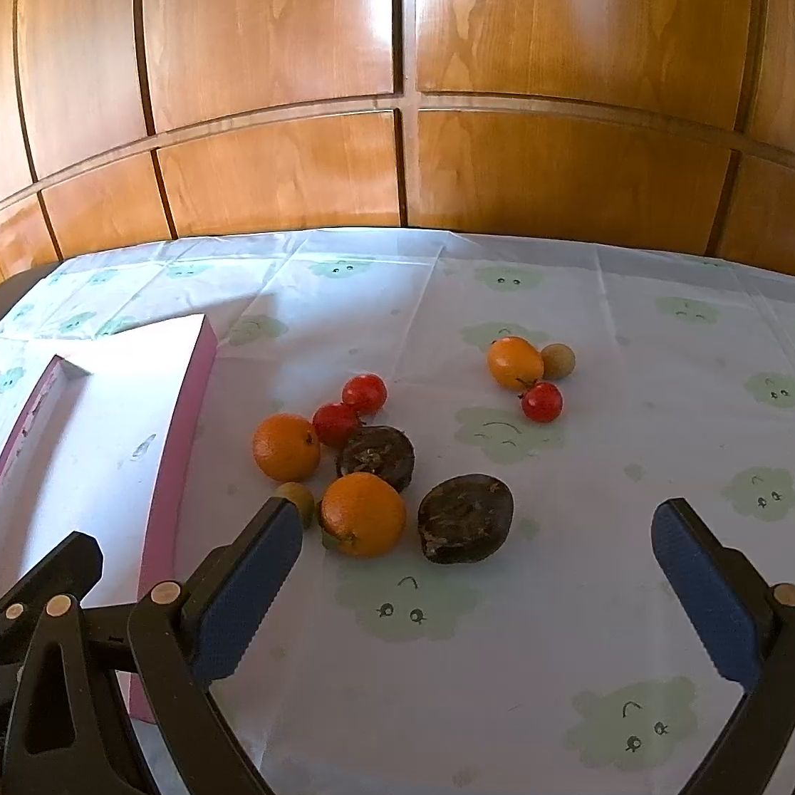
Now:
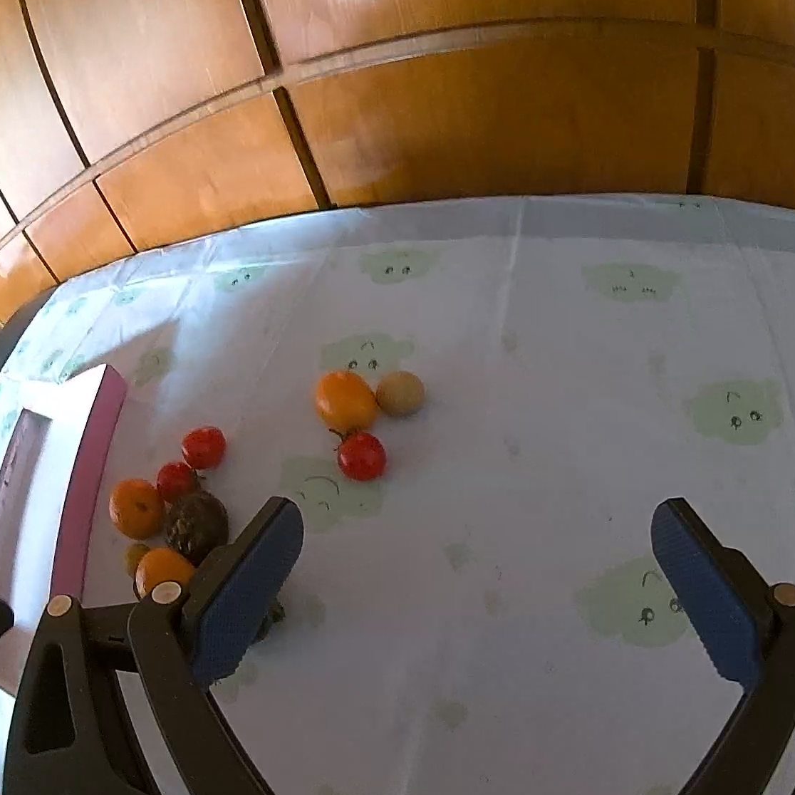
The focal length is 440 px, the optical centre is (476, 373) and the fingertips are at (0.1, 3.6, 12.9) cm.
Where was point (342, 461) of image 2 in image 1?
[528, 405]
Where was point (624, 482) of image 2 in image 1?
[725, 429]
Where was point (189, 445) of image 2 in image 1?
[356, 387]
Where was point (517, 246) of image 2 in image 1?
[601, 277]
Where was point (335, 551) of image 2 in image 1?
[533, 476]
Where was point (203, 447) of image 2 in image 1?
[371, 391]
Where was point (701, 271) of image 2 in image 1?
[730, 307]
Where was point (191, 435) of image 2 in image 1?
[358, 379]
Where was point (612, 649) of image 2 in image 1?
[753, 523]
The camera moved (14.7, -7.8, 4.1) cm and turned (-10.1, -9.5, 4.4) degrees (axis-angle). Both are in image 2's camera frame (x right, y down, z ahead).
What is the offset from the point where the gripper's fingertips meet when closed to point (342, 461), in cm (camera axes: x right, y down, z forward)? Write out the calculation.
Same point in image 1: (528, 405)
Lens distortion: small
Corrected for the turn = (528, 405) rotated by (10.1, 9.5, -4.4) degrees = (604, 320)
Shift in x = 604 - 342 = 262 px
Pixels from centre = 604 - 476 = 128 px
Depth = (focal length * move right - pixels from centre * move ahead) / shift = (440 * 14.7 - 128 * 4.1) / 262 = (6468 - 524.8) / 262 = 5943.2 / 262 = 22.7 cm
Right of the camera: about -7.3 cm
Down from the camera: about 4.8 cm
Offset = (right, down, depth) - fingertips = (-7.3, 4.8, 22.7) - (0.1, 3.6, 12.9) = (-7.4, 1.2, 9.8) cm
If I closed now, would that point be between the fingertips? no
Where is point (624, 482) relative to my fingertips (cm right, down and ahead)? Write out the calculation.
Same point in image 1: (725, 429)
Lens distortion: too large to triangulate
Depth by eye: about 20.5 cm
Right of the camera: about 7.3 cm
Down from the camera: about 5.4 cm
Offset = (right, down, depth) - fingertips = (7.3, 5.4, 20.5) - (0.1, 3.6, 12.9) = (7.2, 1.8, 7.6) cm
If I closed now, would that point be between the fingertips? no
